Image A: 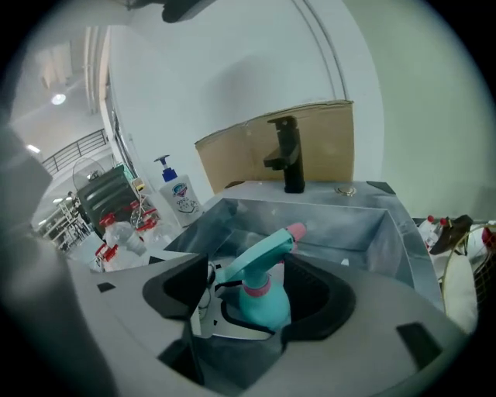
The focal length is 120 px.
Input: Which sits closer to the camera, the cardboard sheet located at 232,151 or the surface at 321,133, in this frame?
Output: The surface at 321,133.
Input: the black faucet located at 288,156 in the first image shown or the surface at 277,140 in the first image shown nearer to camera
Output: The black faucet located at 288,156 in the first image shown.
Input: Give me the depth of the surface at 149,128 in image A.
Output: 691 mm.
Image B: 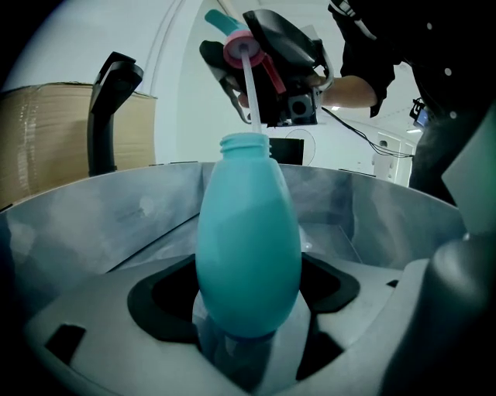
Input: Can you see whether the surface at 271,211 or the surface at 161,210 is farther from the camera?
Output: The surface at 161,210.
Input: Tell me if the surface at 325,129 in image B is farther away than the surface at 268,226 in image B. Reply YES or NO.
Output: YES.
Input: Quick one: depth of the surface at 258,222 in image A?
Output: 347 mm.
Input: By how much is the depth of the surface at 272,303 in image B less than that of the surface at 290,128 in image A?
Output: 149 mm.
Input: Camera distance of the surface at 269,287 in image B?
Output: 61 mm.
